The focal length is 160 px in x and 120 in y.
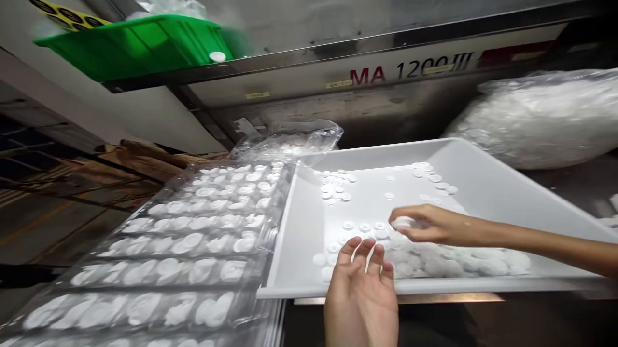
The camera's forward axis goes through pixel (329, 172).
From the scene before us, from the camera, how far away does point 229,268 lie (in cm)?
22.8

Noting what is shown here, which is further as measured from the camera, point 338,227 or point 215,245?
point 338,227

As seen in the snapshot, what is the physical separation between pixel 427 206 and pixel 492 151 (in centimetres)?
35.6

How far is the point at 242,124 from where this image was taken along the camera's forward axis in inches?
20.60

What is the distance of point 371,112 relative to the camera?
52.1cm

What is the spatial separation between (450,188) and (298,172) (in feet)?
1.311

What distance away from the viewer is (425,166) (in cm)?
48.0

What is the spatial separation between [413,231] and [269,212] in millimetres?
249

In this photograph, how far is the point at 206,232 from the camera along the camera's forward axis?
285 mm

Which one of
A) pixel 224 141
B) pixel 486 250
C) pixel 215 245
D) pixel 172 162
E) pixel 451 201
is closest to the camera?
pixel 215 245

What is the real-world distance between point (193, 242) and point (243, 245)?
0.289 feet

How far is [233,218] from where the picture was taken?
0.972 feet

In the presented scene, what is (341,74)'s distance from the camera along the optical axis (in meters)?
0.441

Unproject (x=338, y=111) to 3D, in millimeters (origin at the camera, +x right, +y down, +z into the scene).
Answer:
(30, -270, 513)

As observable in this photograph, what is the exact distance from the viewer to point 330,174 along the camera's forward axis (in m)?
0.506

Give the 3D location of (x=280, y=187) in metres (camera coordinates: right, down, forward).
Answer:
(-0.113, 0.045, 0.360)

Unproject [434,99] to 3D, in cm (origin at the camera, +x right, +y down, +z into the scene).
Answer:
(33.5, -31.3, 49.4)

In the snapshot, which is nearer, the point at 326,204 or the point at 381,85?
the point at 326,204

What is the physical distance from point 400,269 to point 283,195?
0.949 ft

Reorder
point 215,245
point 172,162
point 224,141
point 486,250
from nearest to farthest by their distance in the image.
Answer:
point 215,245, point 486,250, point 224,141, point 172,162

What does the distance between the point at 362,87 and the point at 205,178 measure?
1.829 ft

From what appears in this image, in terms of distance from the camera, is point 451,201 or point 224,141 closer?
point 451,201

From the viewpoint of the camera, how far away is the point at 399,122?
1.882ft
